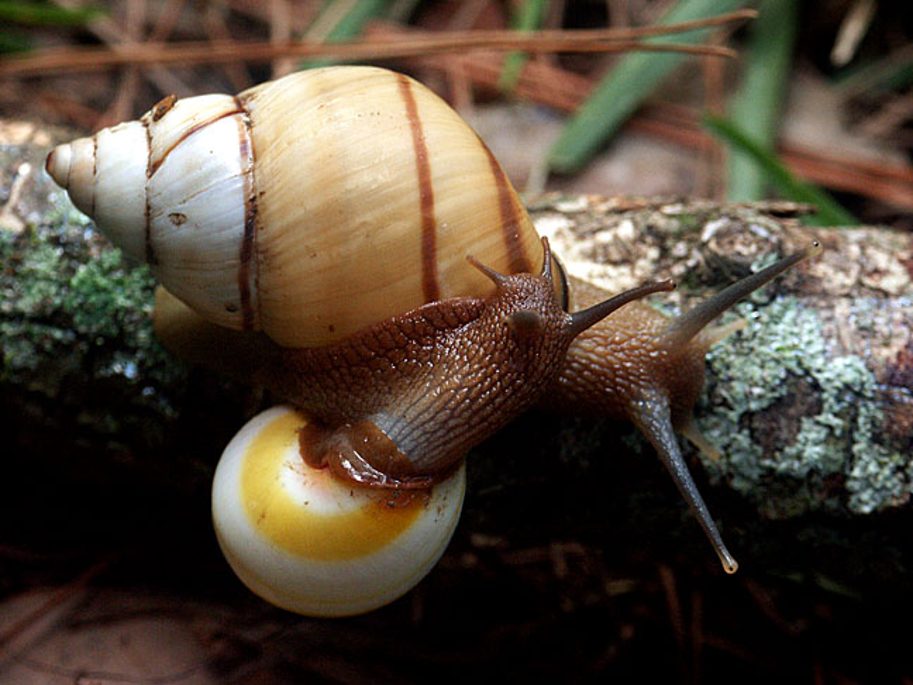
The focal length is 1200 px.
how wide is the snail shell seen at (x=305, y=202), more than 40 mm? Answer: Nope
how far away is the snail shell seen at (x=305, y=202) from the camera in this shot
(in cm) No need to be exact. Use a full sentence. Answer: The camera sees the snail shell seen at (x=305, y=202) at a depth of 11 cm.
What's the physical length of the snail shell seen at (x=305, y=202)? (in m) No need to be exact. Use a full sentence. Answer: Taking its longest dimension, the snail shell seen at (x=305, y=202) measures about 0.05 m.
